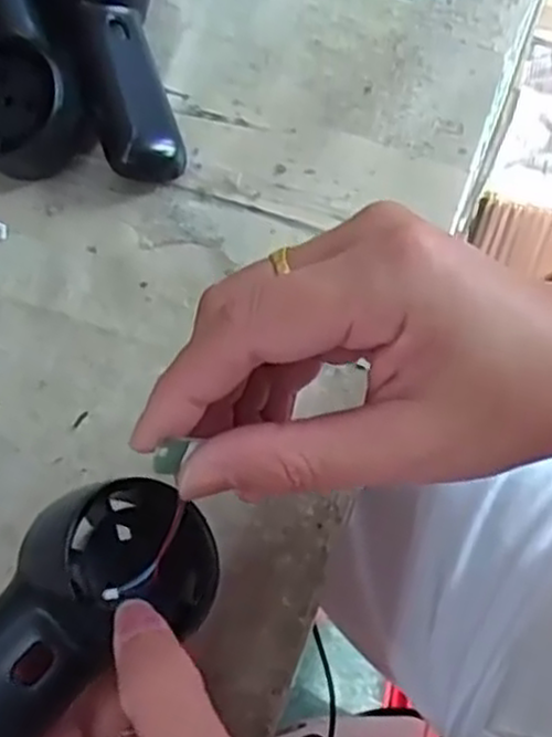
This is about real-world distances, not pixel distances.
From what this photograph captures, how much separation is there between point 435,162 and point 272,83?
0.313 ft

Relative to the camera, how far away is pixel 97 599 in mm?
259

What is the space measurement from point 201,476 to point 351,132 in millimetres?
243

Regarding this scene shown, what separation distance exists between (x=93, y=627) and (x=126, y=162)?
22.6 cm

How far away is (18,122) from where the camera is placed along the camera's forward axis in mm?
396

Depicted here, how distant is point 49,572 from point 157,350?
0.462 ft

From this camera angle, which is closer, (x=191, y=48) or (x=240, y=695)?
(x=240, y=695)

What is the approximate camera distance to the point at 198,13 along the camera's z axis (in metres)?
0.455

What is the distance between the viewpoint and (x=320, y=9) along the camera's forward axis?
1.481ft

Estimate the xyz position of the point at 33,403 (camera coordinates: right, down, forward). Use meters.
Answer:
(-0.109, 0.016, 0.371)

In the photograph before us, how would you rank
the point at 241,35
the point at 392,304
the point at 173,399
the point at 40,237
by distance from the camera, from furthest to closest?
the point at 241,35 → the point at 40,237 → the point at 173,399 → the point at 392,304

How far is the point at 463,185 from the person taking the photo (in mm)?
410

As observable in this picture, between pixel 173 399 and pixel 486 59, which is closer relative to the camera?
pixel 173 399

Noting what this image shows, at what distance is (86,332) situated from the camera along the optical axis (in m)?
0.386

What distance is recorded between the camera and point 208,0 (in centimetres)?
45.9

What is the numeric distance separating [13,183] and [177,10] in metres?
0.134

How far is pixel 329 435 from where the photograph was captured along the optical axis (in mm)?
228

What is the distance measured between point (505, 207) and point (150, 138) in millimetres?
323

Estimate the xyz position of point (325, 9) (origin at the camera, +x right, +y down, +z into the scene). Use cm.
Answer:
(2.6, -19.2, 45.2)

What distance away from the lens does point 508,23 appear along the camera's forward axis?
1.453 feet

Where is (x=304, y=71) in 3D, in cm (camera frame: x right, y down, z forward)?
(1.5, -15.3, 43.5)

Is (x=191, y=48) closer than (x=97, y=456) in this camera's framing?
No

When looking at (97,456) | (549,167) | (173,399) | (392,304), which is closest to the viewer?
(392,304)
